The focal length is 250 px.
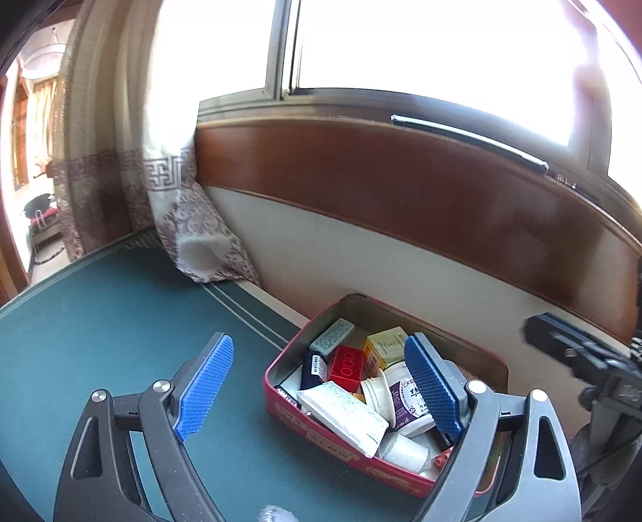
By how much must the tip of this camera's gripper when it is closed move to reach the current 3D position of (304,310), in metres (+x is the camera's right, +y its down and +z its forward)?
(-0.019, 0.034, 0.261)

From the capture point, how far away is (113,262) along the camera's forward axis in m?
0.369

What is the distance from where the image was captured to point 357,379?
22.9 centimetres

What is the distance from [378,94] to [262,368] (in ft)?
1.357

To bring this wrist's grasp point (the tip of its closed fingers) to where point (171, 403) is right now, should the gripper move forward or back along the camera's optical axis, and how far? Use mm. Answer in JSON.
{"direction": "back", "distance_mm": 67}

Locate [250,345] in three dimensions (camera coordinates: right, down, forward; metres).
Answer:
(-0.084, 0.098, 0.293)

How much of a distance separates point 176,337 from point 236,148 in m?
0.276

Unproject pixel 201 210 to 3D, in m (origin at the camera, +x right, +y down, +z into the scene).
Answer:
(-0.193, -0.096, 0.372)

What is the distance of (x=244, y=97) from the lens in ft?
1.188

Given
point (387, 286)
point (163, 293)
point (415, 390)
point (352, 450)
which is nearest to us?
point (352, 450)

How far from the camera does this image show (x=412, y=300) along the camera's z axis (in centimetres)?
28.0

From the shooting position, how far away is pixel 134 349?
0.244 metres

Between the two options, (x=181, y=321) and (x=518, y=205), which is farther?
(x=181, y=321)

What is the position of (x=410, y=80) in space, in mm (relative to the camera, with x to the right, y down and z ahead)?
(145, -291, 280)

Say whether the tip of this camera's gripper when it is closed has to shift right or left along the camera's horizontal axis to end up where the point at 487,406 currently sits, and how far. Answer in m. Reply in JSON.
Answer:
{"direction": "right", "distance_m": 0.055}

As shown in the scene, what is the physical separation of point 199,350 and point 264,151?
0.876ft

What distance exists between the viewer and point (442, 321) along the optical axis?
0.267 metres

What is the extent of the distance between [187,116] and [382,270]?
0.371 meters

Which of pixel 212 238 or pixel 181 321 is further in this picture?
pixel 212 238

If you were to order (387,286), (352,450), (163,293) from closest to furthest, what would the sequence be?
(352,450)
(387,286)
(163,293)

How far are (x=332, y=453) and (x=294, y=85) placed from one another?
1.768 feet

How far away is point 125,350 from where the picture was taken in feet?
0.782

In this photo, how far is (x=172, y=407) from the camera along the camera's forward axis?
6.1 cm

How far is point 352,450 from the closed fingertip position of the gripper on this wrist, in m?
0.123

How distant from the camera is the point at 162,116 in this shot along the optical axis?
0.807ft

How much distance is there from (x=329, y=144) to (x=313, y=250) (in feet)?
0.461

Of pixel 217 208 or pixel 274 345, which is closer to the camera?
pixel 274 345
